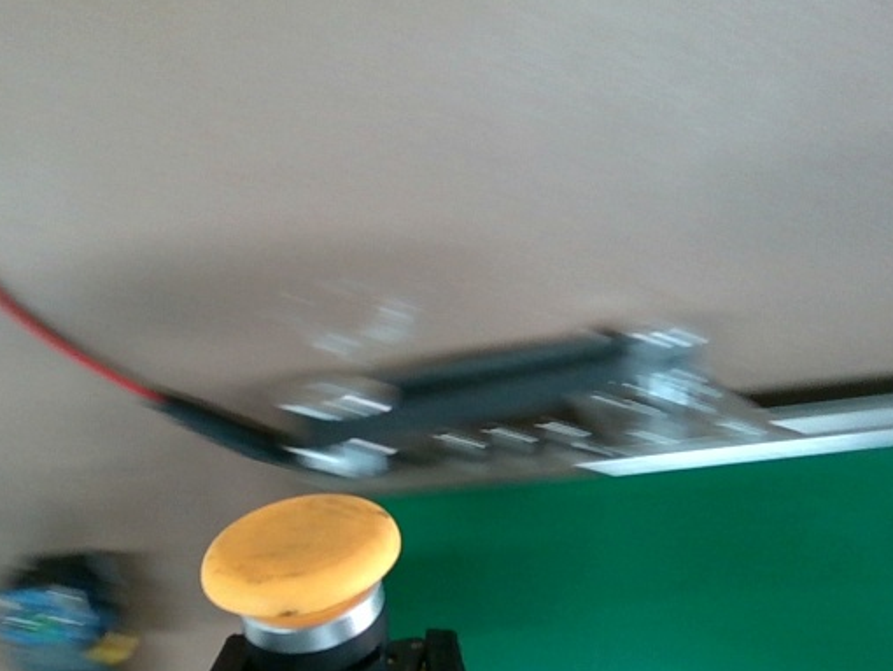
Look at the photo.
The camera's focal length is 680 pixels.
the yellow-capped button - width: 3.6 centimeters
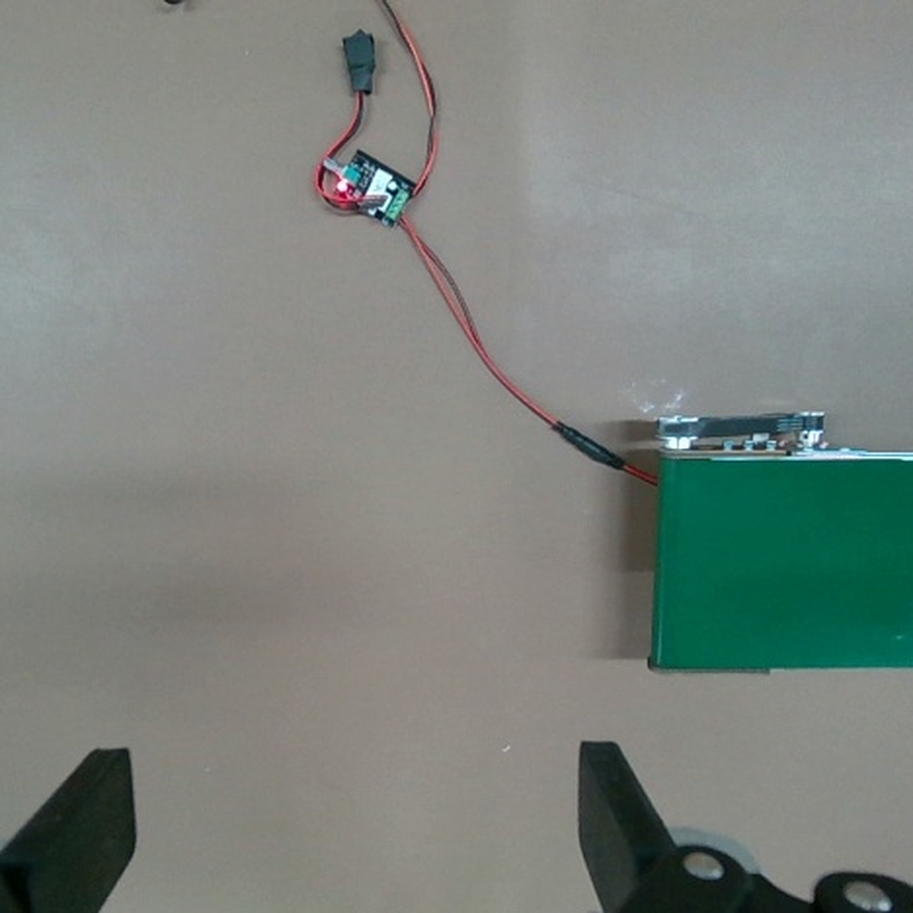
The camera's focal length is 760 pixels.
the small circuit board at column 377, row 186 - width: 3.5 centimeters
